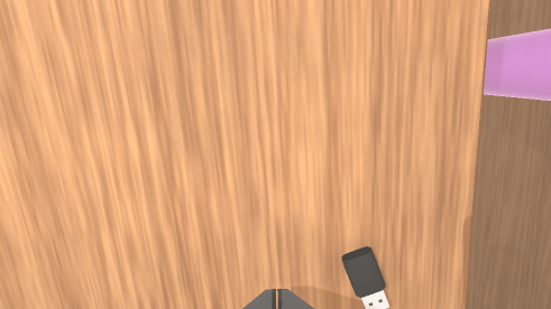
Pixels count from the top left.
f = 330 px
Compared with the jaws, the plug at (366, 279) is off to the right.
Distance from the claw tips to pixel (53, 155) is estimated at 123 mm.
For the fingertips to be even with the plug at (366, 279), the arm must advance 12 mm.
